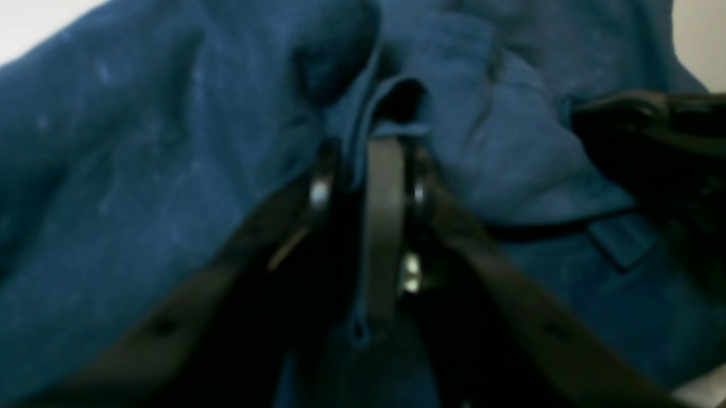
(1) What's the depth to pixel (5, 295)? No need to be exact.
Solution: 12 cm
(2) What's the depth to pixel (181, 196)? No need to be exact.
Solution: 13 cm
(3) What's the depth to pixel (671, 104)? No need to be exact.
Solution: 16 cm
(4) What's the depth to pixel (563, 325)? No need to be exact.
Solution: 6 cm
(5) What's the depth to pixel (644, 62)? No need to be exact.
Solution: 19 cm
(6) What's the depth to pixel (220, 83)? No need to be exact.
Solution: 13 cm
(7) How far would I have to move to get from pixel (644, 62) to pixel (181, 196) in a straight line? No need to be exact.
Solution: 20 cm
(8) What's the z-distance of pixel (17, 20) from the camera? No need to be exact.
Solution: 14 cm
